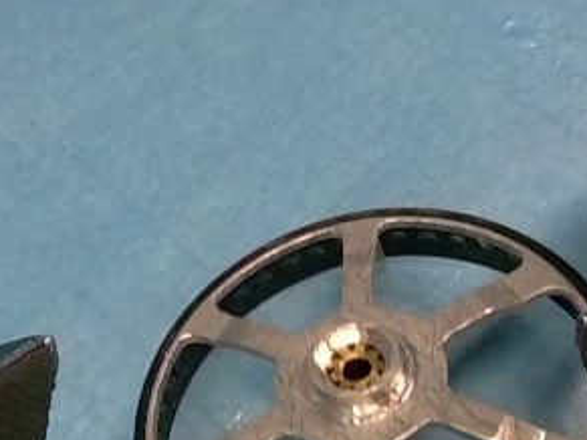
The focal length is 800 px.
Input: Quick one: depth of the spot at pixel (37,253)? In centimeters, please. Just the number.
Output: 19.1
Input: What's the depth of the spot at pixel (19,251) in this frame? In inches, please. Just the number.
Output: 7.6
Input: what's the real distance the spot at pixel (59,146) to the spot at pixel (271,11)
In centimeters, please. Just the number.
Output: 7.3
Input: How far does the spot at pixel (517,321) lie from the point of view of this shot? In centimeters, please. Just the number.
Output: 17.0
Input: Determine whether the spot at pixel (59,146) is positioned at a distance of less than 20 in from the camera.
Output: Yes
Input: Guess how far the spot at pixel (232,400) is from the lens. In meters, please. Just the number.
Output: 0.162
